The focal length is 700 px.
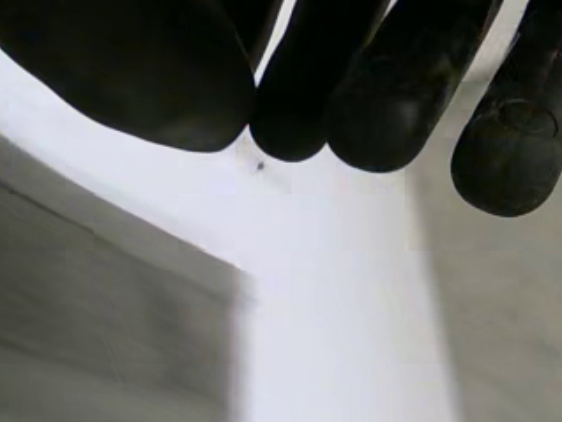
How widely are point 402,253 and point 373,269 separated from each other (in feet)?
0.356

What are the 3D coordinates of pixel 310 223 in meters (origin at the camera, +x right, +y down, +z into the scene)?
(0.021, 0.009, 0.498)

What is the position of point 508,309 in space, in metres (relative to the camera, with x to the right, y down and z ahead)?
(0.228, 0.100, 0.698)

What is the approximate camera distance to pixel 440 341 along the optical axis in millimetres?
711

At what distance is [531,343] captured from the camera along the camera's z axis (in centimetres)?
67.0

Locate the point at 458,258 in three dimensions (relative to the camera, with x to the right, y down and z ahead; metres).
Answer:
(0.193, 0.052, 0.756)

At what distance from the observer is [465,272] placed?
2.436 ft

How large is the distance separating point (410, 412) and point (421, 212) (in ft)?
1.000

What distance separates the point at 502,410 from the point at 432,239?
8.21 inches

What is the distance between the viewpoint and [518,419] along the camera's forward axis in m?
0.642

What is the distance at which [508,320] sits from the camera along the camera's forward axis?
692 millimetres

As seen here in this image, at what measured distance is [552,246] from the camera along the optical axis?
0.706 m

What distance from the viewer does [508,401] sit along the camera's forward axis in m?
0.654

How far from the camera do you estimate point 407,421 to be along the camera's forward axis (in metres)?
0.546

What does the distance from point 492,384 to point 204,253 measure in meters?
0.421

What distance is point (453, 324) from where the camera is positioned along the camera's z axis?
0.722 m
